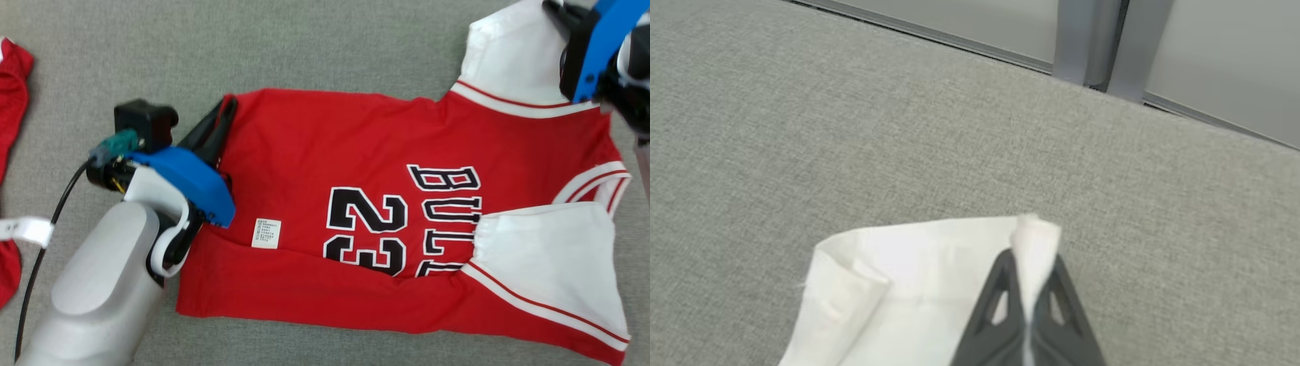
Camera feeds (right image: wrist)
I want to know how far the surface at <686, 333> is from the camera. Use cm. It's about 16.8 centimeters away.
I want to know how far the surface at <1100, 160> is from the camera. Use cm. It's about 19.7 centimeters away.
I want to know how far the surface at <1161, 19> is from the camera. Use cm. It's about 43.8 centimeters away.
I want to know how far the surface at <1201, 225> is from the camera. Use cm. It's about 17.6 centimeters away.
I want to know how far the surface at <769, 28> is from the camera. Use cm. It's about 25.9 centimeters away.
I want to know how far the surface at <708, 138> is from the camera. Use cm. It's about 21.6 centimeters away.
